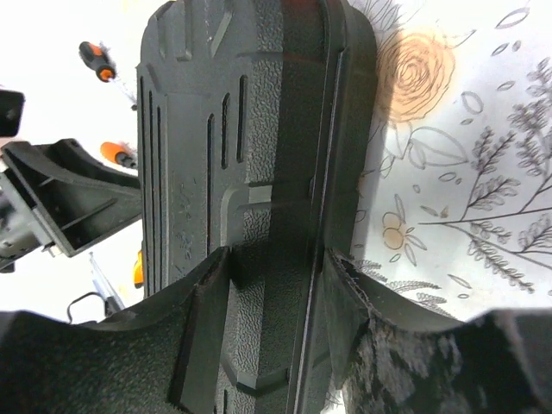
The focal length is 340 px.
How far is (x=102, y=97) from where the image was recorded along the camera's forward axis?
1.755 ft

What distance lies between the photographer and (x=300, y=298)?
5.66 inches

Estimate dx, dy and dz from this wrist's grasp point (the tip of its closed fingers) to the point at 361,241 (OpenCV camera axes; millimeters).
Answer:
(43, -3, 22)

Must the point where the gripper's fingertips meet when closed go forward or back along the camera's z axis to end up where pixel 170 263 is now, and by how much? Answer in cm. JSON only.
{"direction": "forward", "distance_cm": 5.4}

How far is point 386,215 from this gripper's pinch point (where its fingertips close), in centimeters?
5.5

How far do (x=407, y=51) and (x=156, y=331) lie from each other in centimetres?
14.1

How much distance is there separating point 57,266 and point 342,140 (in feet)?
2.834

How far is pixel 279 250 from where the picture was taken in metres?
0.132

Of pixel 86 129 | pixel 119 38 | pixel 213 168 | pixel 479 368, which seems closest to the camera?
pixel 479 368

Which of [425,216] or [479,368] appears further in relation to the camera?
[425,216]

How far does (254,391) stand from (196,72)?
0.477ft

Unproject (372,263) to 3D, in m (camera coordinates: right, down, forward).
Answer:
(0.046, 0.026, 0.168)

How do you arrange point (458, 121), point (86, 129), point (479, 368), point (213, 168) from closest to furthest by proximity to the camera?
point (479, 368), point (458, 121), point (213, 168), point (86, 129)

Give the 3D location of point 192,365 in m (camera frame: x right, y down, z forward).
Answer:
(-0.021, 0.038, 0.083)

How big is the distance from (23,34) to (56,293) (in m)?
0.561

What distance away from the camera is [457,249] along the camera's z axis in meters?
0.135

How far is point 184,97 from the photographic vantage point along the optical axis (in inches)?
6.51

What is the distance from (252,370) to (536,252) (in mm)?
118

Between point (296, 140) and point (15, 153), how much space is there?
0.244m

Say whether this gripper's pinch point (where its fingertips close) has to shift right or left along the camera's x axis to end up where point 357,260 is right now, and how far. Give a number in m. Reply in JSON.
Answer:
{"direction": "right", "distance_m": 0.041}

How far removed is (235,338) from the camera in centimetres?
14.7

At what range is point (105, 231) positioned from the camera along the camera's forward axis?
0.931ft

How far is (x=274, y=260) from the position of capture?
13.2 centimetres

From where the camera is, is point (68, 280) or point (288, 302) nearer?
point (288, 302)

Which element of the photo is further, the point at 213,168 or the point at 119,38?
the point at 119,38

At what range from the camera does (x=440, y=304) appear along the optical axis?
0.469 ft

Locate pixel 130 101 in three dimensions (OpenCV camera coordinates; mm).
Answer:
(-188, -139, 425)
